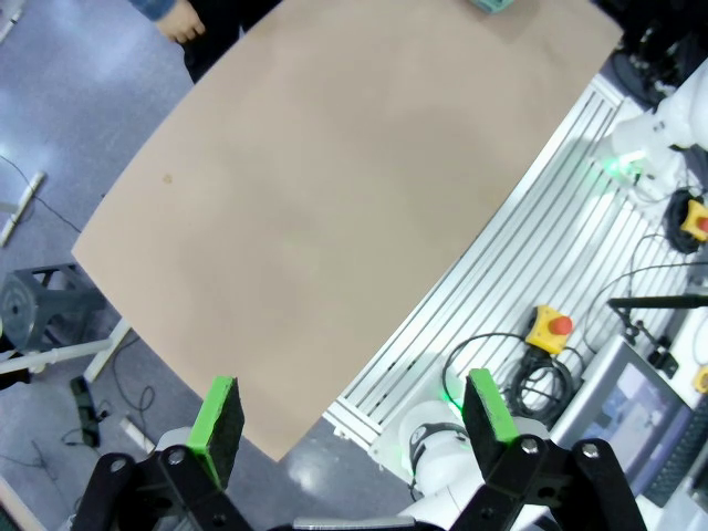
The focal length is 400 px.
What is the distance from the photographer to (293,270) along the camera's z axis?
67.4cm

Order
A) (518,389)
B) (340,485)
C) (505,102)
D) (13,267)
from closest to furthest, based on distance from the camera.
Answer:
(505,102), (518,389), (340,485), (13,267)

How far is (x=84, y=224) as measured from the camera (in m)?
1.637

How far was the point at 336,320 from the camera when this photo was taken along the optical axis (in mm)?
666

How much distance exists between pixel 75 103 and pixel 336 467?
2.260 metres

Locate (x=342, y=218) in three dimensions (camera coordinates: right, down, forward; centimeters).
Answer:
(-1.7, -9.1, 67.4)

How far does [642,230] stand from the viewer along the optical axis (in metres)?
0.783

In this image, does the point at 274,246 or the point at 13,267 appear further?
the point at 13,267

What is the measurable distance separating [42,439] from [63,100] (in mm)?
1895

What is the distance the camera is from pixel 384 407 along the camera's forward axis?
2.600 feet

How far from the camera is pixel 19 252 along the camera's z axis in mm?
1656

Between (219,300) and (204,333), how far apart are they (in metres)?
0.067

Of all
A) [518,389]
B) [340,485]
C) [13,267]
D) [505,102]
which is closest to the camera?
[505,102]

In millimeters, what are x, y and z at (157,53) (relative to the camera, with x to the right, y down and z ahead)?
(-992, -1117, 1664)

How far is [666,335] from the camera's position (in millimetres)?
763

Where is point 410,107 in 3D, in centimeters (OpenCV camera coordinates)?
(10.6, -29.7, 67.7)

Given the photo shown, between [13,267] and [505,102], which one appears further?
[13,267]

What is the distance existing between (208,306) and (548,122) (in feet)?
2.350

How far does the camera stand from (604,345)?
739mm

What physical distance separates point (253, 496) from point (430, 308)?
4.289 feet

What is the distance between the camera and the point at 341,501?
1517 millimetres

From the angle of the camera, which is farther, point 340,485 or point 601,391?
point 340,485

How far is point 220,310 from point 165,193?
24.8cm
